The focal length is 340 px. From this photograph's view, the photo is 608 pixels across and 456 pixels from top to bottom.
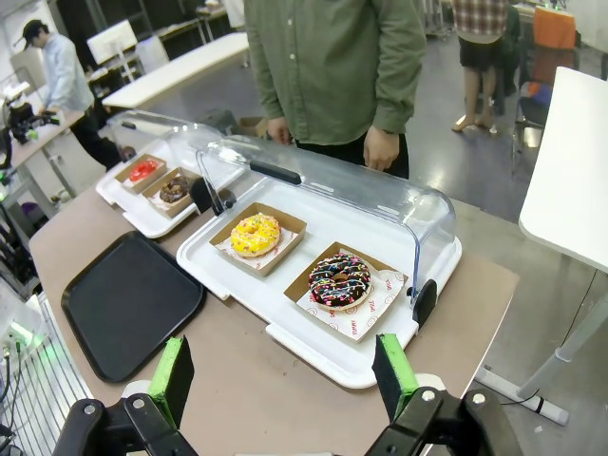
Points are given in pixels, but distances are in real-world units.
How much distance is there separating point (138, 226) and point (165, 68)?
5.131ft

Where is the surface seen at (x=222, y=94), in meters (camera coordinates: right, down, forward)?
(-0.846, -1.458, 3.296)

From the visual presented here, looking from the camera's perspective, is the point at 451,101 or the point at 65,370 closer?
the point at 65,370

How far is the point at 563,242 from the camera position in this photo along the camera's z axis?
503 mm

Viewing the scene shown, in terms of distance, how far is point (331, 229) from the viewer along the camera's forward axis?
2.080 feet

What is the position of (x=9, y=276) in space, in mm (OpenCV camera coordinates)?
(-1985, 282, 1678)

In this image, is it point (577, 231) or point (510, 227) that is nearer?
point (577, 231)

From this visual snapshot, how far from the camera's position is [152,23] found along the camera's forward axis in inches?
153.90

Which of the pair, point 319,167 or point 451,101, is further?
point 451,101

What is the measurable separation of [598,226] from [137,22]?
5.319m

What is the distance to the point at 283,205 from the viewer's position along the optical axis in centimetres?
71.3

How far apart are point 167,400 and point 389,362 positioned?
0.250 feet

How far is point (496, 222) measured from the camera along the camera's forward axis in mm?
1565

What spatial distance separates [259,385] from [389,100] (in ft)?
1.901

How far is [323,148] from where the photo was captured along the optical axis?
0.907 meters

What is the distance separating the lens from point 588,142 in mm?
686

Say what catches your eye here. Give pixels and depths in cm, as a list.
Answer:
- yellow donut (255, 235): 61.2 cm
- black tray (128, 299): 61.0 cm

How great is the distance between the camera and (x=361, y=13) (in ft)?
1.935
